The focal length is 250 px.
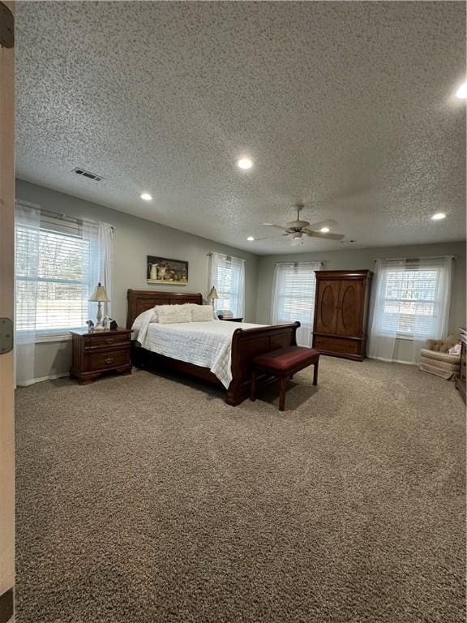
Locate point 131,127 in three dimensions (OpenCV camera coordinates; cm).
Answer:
(-81, -146, 202)

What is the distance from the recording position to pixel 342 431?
251 cm

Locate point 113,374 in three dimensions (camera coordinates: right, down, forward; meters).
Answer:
(-1.82, 0.96, 3.86)

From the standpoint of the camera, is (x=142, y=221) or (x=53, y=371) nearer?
(x=53, y=371)

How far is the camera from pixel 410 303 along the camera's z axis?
5.44 m

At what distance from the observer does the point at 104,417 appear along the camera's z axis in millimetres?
2588

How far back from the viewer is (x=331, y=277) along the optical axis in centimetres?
590

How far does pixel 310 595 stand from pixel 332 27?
2.62 meters

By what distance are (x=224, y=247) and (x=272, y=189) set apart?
3.32 meters

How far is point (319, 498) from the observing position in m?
1.68

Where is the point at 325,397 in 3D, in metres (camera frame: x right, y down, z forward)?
(1.22, 1.14, 3.37)

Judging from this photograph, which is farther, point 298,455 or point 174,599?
point 298,455

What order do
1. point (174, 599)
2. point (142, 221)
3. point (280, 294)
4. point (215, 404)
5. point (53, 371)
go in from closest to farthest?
1. point (174, 599)
2. point (215, 404)
3. point (53, 371)
4. point (142, 221)
5. point (280, 294)

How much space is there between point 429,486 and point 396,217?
3.40 meters

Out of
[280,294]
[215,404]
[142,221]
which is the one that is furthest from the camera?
[280,294]

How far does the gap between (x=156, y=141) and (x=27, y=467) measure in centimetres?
273

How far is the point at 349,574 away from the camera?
123 cm

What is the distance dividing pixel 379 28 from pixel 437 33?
28 cm

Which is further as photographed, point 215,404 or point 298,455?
point 215,404

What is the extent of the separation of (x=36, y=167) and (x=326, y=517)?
4.13 meters

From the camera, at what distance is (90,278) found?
3869 mm

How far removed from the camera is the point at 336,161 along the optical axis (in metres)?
2.35

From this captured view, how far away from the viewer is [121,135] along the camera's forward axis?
2119 mm
